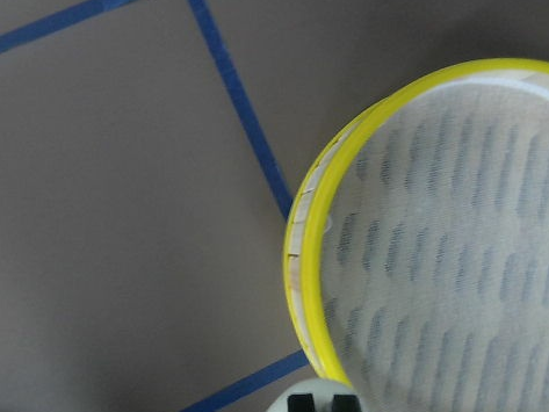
> From this vantage point, how far off is the surface at (164, 174)? In cm, please.
31.9cm.
> Along the viewing direction, how far away is the surface at (60, 218)? In cm, please.
31.1cm.
> If you measured straight from the surface at (258, 136) to the surface at (427, 167) with a ruler, what would you get? In cm, please.
10.1cm.
> What's the depth of the surface at (258, 136) in this frame? In cm, please.
32.7cm.
